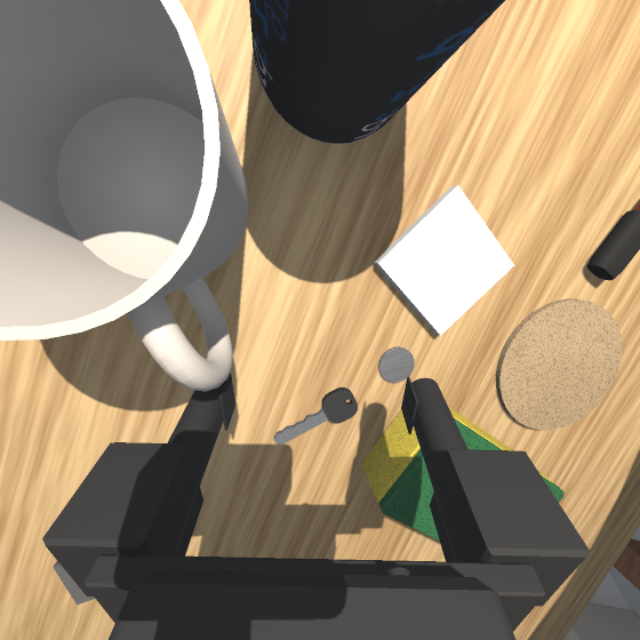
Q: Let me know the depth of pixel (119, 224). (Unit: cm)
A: 14.4 cm
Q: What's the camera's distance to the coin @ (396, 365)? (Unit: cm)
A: 18.6 cm
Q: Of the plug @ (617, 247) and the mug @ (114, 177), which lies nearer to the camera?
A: the mug
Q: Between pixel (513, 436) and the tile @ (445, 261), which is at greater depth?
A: pixel (513, 436)
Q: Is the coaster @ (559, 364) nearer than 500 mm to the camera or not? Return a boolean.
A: true
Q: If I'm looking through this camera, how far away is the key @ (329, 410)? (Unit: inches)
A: 7.3 in
